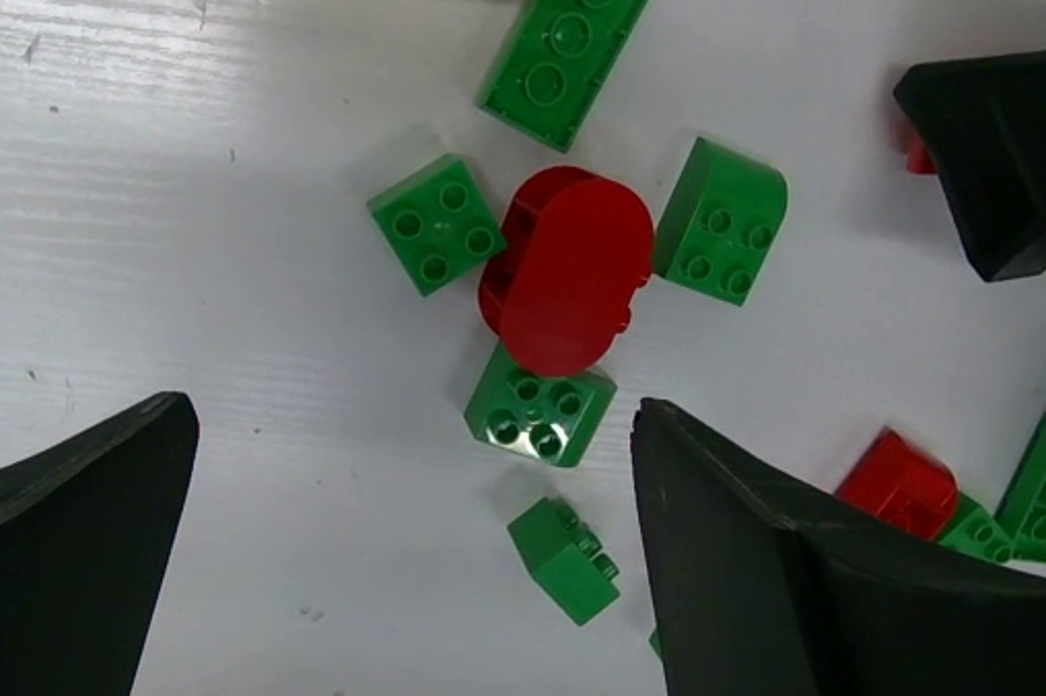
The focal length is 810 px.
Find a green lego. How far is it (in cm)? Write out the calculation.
Position in the image: (552, 66)
Opposite edges: (527, 7), (616, 55)
Span in the image = √((616 − 527)² + (55 − 7)²) = 101 px
Real span ≈ 3.2 cm
Distance from the camera = focal length × real span / span in the image = 810 × 3.2 / 101 = 25.7 cm
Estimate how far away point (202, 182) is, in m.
0.25
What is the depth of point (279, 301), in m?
0.26
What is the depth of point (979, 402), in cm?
32.6
